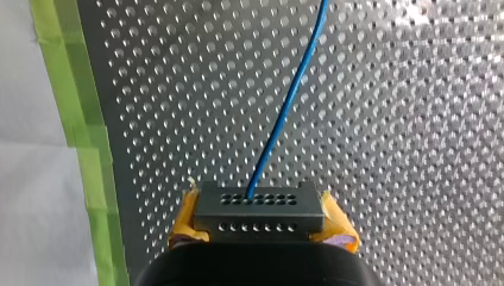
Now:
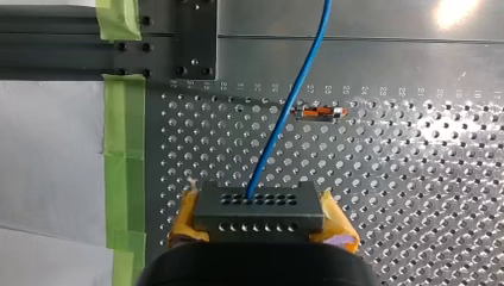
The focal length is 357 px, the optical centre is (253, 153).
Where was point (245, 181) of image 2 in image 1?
[203, 55]
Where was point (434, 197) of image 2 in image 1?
[406, 46]
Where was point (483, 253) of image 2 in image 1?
[456, 101]
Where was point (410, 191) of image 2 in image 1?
[381, 43]
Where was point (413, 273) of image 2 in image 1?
[386, 131]
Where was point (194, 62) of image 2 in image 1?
out of view
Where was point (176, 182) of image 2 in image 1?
[127, 66]
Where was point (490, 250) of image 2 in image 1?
[464, 97]
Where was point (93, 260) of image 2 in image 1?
[57, 162]
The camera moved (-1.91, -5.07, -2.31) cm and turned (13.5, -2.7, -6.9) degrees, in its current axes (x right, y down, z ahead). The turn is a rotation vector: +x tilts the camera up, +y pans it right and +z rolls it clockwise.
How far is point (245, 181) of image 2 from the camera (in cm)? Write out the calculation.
Same point in image 1: (203, 55)
Lens distortion: small
Corrected for the turn = (203, 55) rotated by (-13.5, 2.7, 6.9) degrees = (228, 138)
Parallax in y = 138 − 181 = -43 px
Pixels from centre = 138 − 153 = -15 px
Depth = (focal length × move down − pixels from centre × move ahead) / parallax = (357 × (-5.07) − (-15) × (-2.31)) / (-43) = (-1809.99 − 34.65) / (-43) = -1844.64 / (-43) = 42.9 cm
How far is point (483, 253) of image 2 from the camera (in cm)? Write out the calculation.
Same point in image 1: (456, 101)
Lens distortion: small
Corrected for the turn = (456, 101) rotated by (-13.5, 2.7, 6.9) degrees = (479, 212)
Parallax in y = 212 − 253 = -41 px
Pixels from centre = 212 − 153 = 59 px
Depth = (focal length × move down − pixels from centre × move ahead) / parallax = (357 × (-5.07) − 59 × (-2.31)) / (-41) = (-1809.99 − (-136.29)) / (-41) = -1673.7 / (-41) = 40.8 cm
